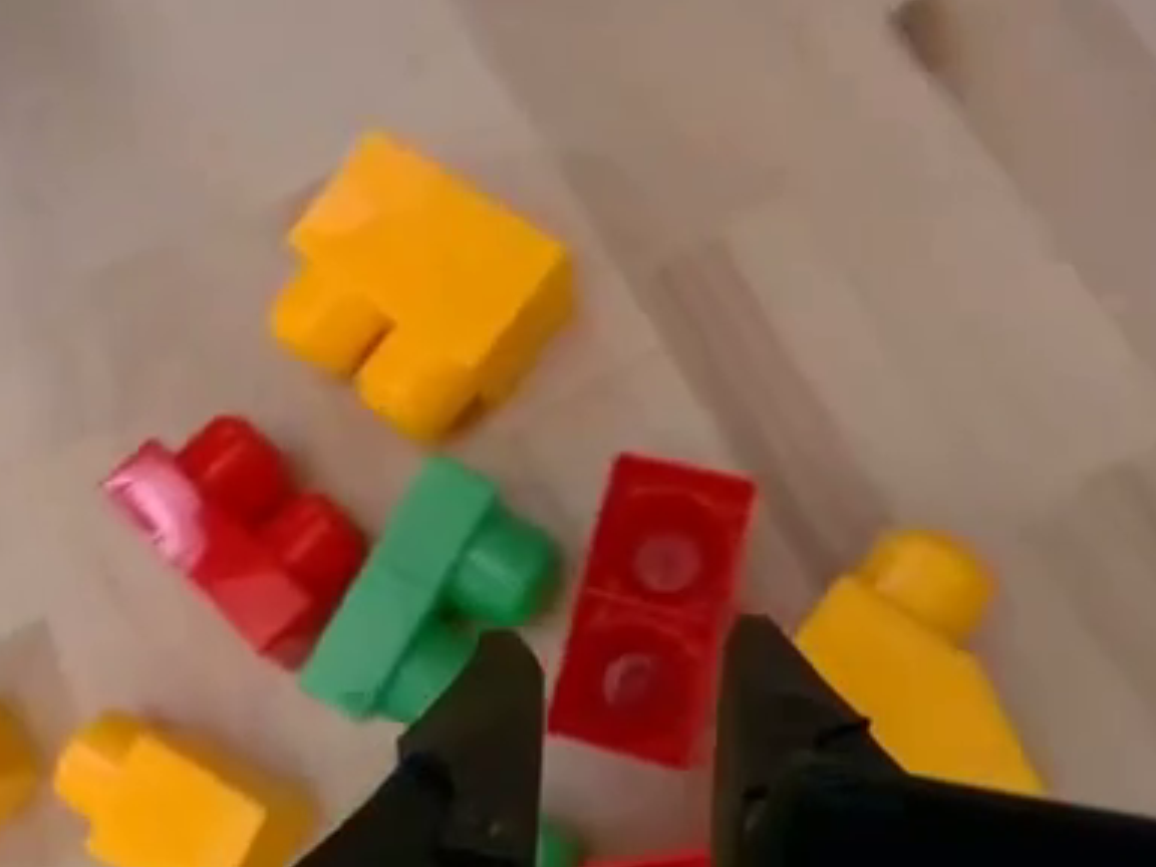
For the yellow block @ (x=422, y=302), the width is 6.9 centimetres.
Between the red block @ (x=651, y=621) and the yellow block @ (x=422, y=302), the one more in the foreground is the red block.
